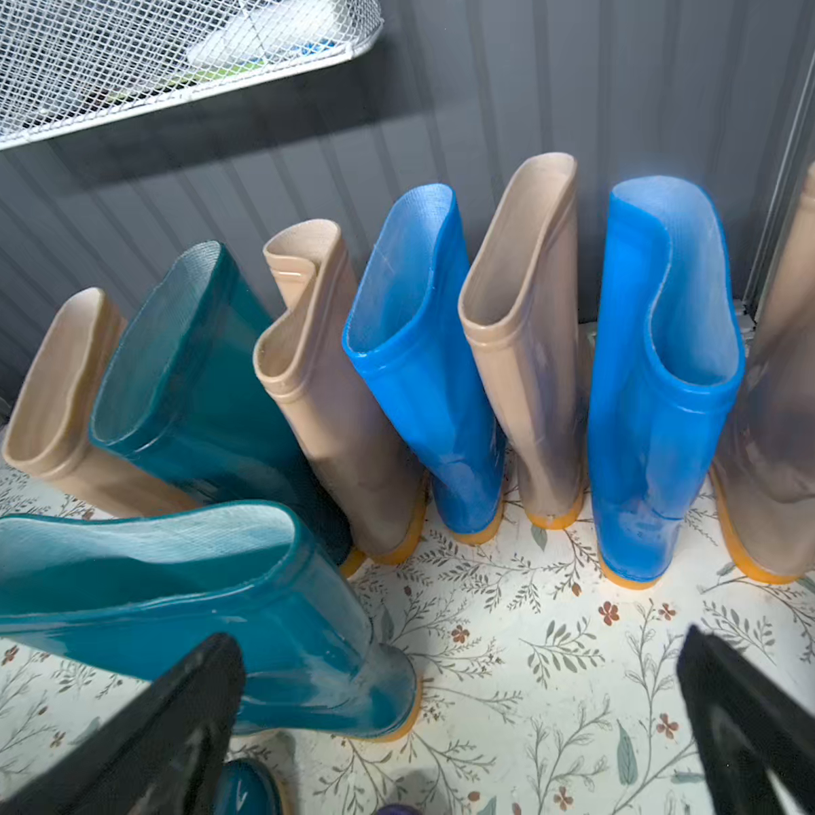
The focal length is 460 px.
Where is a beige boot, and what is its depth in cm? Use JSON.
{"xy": [368, 468], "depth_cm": 34.4}
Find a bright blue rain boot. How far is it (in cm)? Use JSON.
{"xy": [672, 354], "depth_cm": 20.4}
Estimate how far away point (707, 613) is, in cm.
37.4
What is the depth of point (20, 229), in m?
0.547
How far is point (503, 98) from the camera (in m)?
0.445
